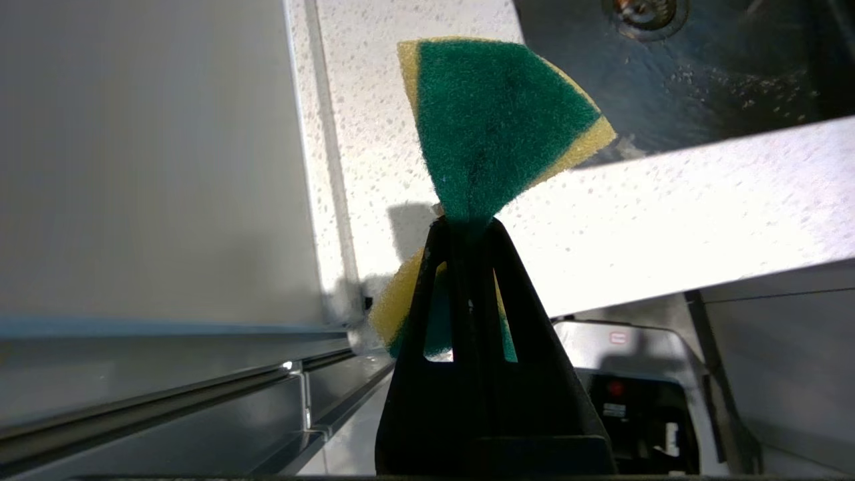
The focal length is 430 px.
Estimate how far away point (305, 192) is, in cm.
26.8
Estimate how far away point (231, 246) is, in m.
0.156
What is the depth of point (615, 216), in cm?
30.6
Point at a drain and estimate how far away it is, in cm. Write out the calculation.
Pixel: (648, 21)
Opposite edges: (612, 20), (685, 20)
Apparent size = 685 − 612 = 73 px
True size ≈ 10.0 cm
Depth = focal length × true size ÷ apparent size = 430 × 10.0 ÷ 73 = 58.9 cm
